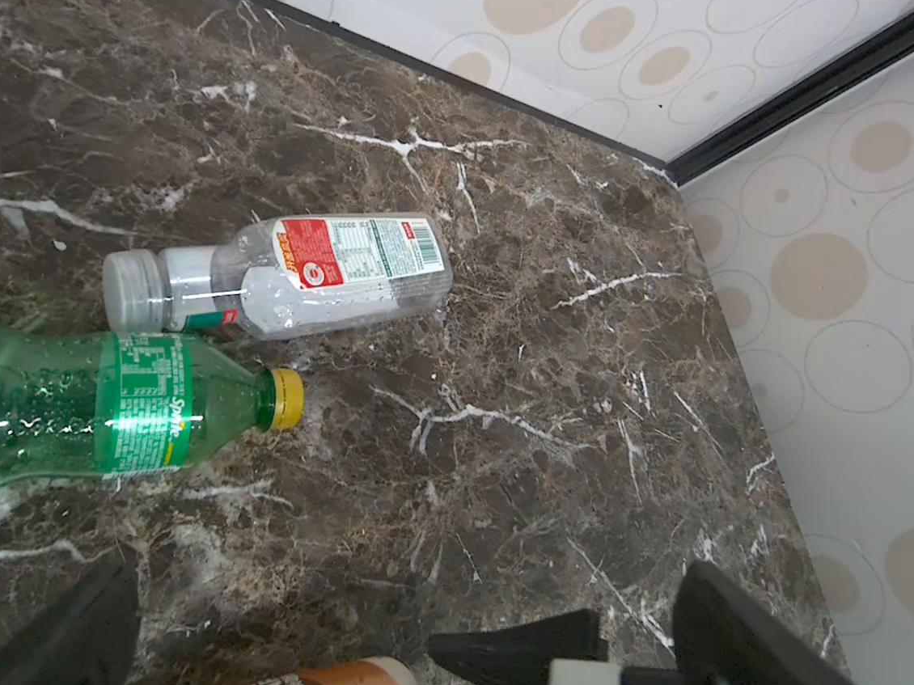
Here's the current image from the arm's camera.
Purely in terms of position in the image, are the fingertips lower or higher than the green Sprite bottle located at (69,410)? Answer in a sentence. In the image, the fingertips appear lower than the green Sprite bottle located at (69,410).
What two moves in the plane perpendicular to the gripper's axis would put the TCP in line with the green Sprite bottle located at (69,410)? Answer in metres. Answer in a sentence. Move 0.133m to the left and 0.051m down.
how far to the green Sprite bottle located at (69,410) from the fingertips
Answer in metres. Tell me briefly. Estimated at 0.180m.
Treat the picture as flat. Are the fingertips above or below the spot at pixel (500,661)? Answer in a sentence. The fingertips appear above the spot at pixel (500,661) in the picture.
